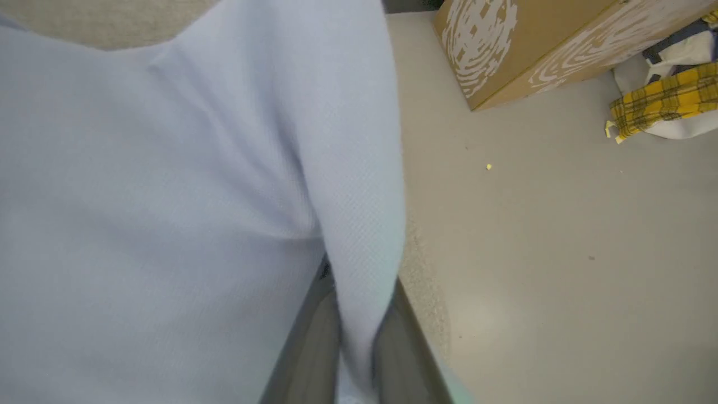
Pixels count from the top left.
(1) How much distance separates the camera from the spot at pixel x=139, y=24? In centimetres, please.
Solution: 13.5
